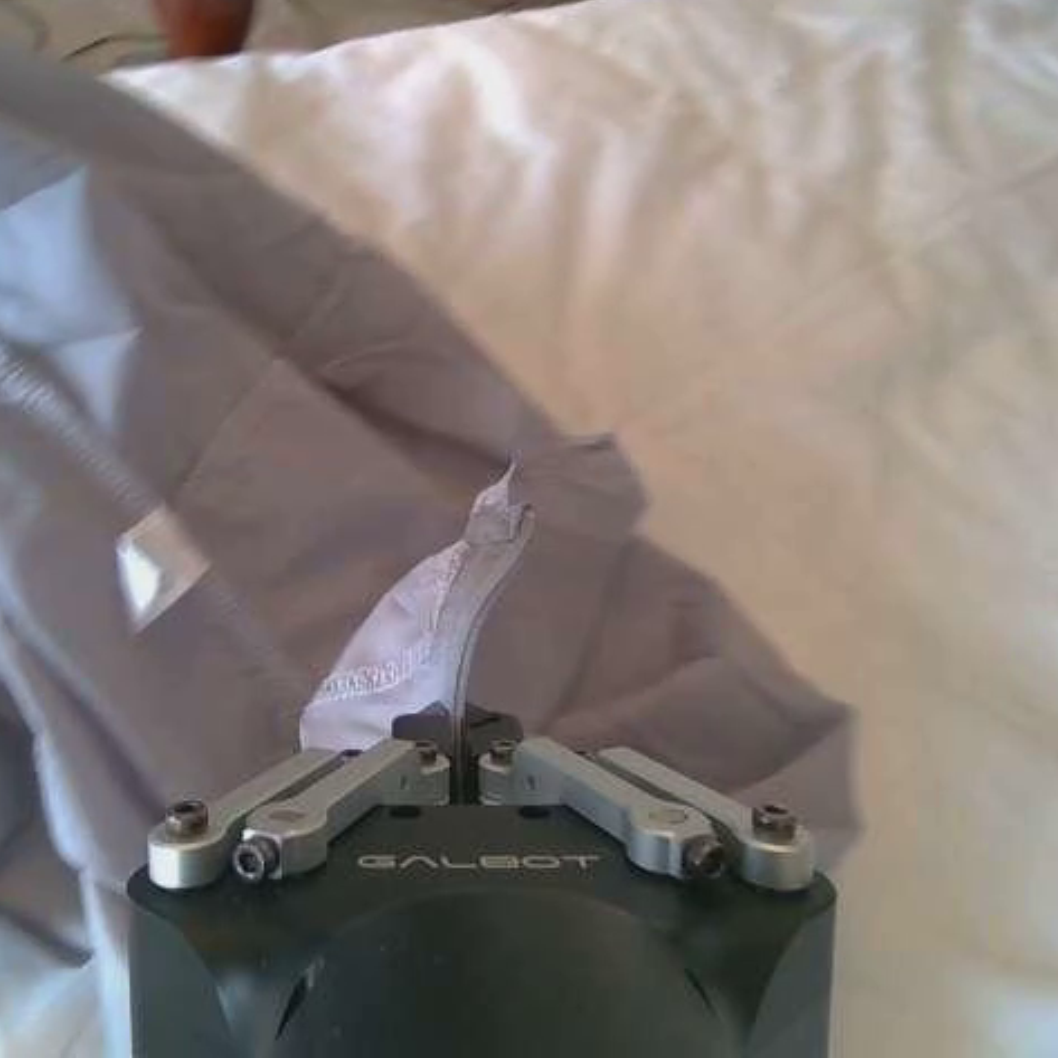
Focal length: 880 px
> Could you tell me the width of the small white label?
~2.5 cm.
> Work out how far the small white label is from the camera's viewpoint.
~27.4 cm.
